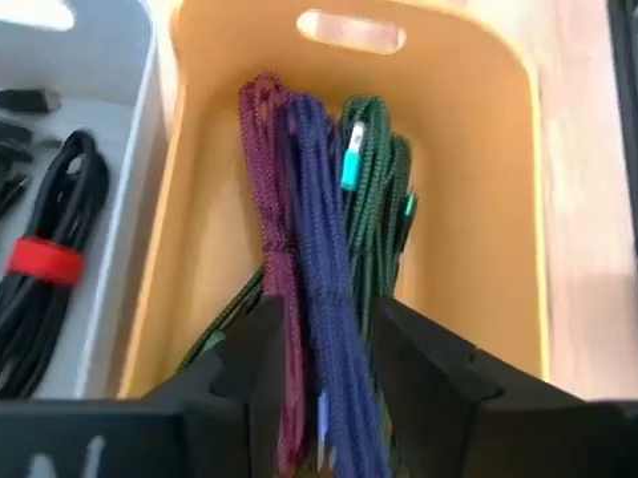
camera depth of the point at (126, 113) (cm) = 22
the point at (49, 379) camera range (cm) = 18
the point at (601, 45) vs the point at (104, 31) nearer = point at (104, 31)
